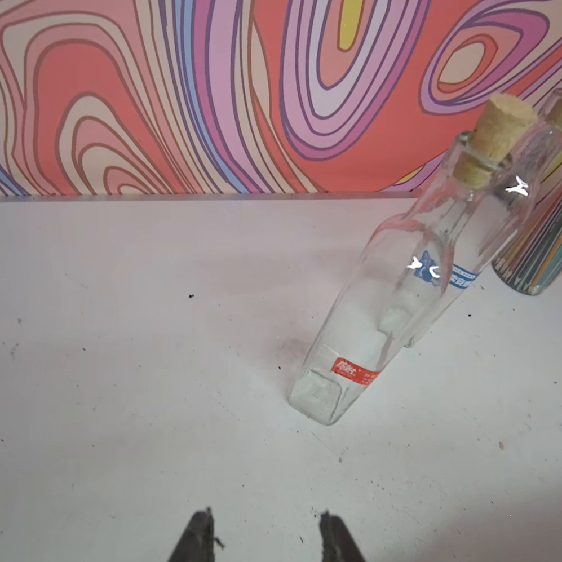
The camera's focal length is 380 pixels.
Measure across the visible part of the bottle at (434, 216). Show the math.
Real span: about 26.9 cm
Endpoints: (321, 423), (502, 94)
Apparent span = sqrt((502 - 321)^2 + (423 - 94)^2) = 376 px
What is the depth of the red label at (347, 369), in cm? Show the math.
Real span: about 3.2 cm
Endpoints: (334, 364), (373, 380)
Apparent span = sqrt((373 - 334)^2 + (380 - 364)^2) = 42 px
Depth = focal length * real span / apparent span = 380 * 3.2 / 42 = 29.0 cm
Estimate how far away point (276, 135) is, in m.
0.523
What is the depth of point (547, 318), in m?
0.533
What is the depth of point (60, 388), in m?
0.335
